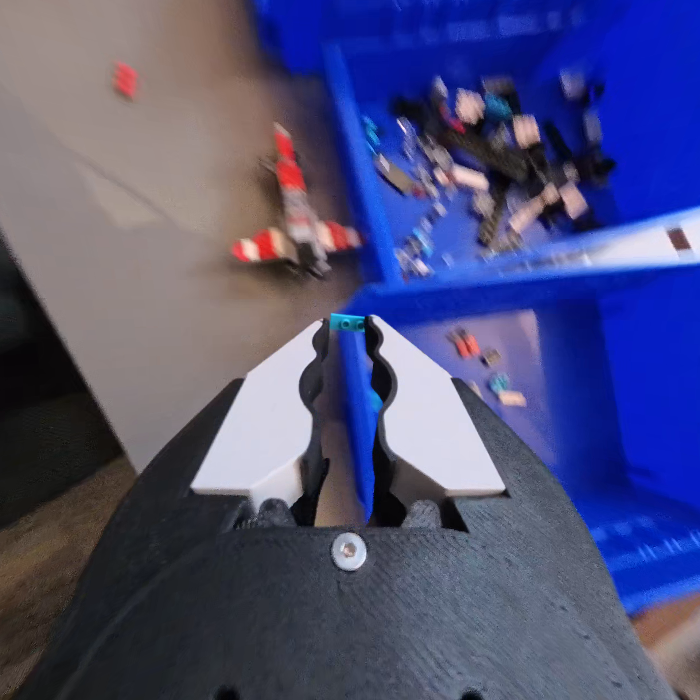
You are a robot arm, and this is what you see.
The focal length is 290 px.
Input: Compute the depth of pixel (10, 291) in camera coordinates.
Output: Approx. 24.7 centimetres.
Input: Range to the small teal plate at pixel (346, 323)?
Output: Approx. 15.3 centimetres.
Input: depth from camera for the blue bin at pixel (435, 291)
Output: Approx. 18.2 centimetres.
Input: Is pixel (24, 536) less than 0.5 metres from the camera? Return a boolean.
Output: False
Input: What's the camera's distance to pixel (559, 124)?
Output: Approx. 30.7 centimetres.
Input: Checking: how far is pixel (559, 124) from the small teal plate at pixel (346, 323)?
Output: Approx. 34.9 centimetres.
